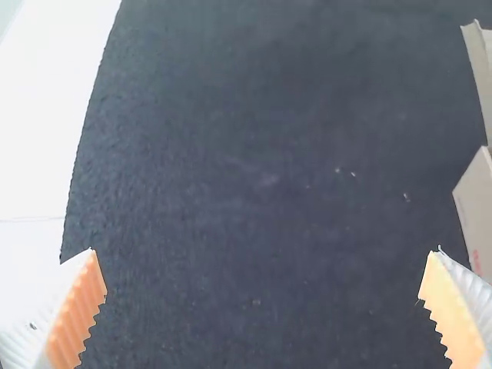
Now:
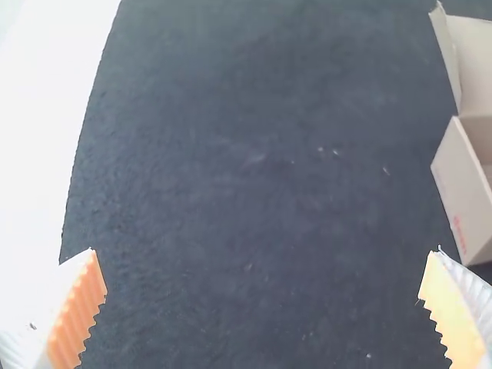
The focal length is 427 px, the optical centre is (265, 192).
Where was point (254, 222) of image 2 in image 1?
[264, 252]
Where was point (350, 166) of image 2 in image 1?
[368, 191]
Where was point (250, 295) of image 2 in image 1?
[259, 331]
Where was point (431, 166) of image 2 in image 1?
[453, 193]
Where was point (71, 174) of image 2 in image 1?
[69, 189]
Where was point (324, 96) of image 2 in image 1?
[341, 110]
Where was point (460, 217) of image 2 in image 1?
[479, 252]
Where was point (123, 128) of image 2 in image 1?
[124, 140]
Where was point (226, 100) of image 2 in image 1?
[236, 111]
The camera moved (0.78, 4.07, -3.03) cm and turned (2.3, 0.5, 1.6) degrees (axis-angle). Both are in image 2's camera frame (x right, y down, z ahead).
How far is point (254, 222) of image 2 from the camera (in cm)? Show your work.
Same point in image 1: (264, 252)
Lens distortion: small
With the camera's turn undone = (264, 252) rotated by (-2.3, -0.5, -1.6) degrees = (262, 270)
Parallax in y = 270 − 222 = 48 px
Pixels from centre = 270 − 192 = 78 px
Depth = (focal length × move down − pixels from centre × move ahead) / parallax = (427 × 4.07 − 78 × (-3.03)) / 48 = (1737.89 − (-236.34)) / 48 = 1974.23 / 48 = 41.1 cm
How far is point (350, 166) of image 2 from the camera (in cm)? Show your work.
Same point in image 1: (368, 191)
Lens distortion: small
With the camera's turn undone = (368, 191) rotated by (-2.3, -0.5, -1.6) degrees = (364, 205)
Parallax in y = 205 − 166 = 39 px
Pixels from centre = 205 − 192 = 13 px
Depth = (focal length × move down − pixels from centre × move ahead) / parallax = (427 × 4.07 − 13 × (-3.03)) / 39 = (1737.89 − (-39.39)) / 39 = 1777.28 / 39 = 45.6 cm
